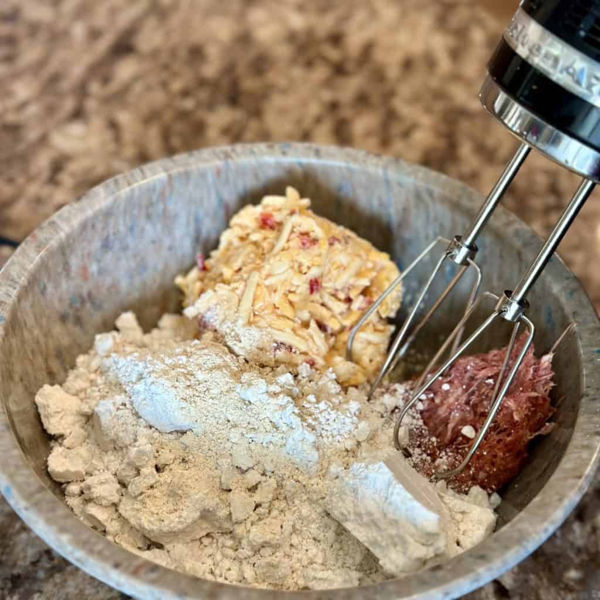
Prompt: What does the white powder measure lengthwise? (in cm) Roughly is fine. Leave out the unit.
Response: 21

Prompt: Would a ruler show the shredded cheese mound at (294, 290) as wider than 6 centimetres? (yes/no)
Response: Yes.

Prompt: Length of the straight line joining the shredded cheese mound at (294, 290) and the white powder at (241, 468)? (in cm) Roughly is fine. Leave out the unit.
Response: 11

Prompt: Along the viewing direction, how far away is the shredded cheese mound at (294, 290)? (in cm) Roughly is fine. Leave out the unit.
Response: 57

